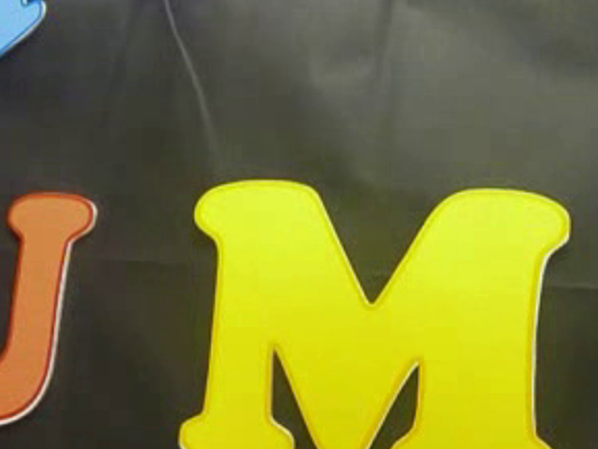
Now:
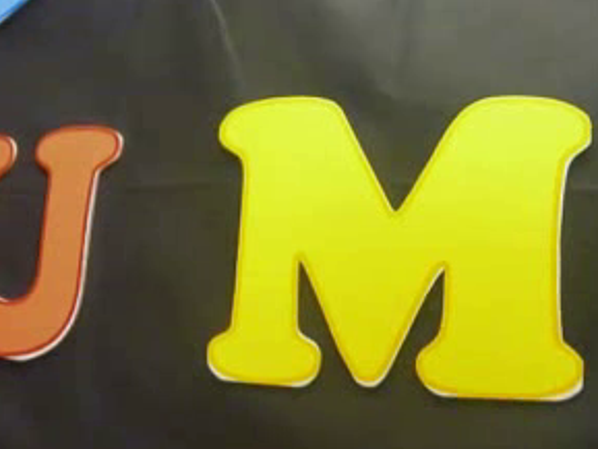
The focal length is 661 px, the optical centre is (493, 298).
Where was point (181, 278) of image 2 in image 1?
[153, 358]
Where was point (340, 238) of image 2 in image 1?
[315, 329]
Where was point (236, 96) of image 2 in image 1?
[213, 174]
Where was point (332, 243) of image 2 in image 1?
[307, 332]
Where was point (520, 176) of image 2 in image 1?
[498, 272]
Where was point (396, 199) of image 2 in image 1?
[372, 291]
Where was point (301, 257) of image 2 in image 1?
[275, 345]
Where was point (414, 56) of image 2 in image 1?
[394, 140]
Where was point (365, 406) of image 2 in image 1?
out of view
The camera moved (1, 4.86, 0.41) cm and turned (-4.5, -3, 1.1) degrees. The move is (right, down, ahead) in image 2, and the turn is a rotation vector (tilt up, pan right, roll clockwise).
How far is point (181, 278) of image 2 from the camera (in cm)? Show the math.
Match in image 1: (153, 358)
Lens distortion: too large to triangulate
Depth ≈ 61.6 cm
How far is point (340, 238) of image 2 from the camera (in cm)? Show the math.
Match in image 1: (315, 329)
Lens distortion: too large to triangulate
Depth ≈ 60.3 cm
